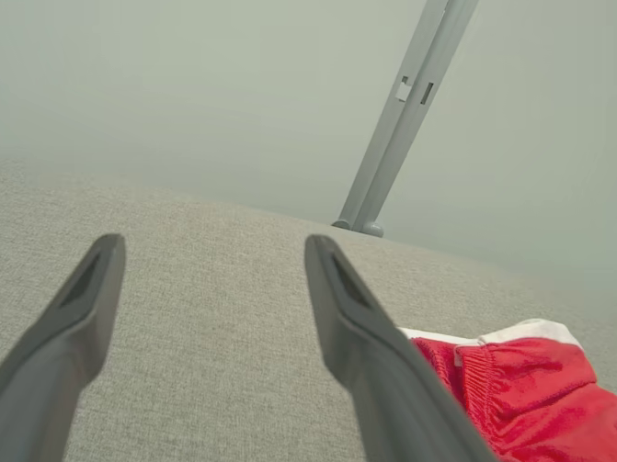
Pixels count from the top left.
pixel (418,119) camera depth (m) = 0.737
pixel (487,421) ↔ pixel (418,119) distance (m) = 0.559
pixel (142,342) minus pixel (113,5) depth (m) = -0.323
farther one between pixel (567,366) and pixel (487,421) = pixel (567,366)
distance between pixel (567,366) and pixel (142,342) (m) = 0.251
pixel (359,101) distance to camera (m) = 0.702
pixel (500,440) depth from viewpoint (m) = 0.251
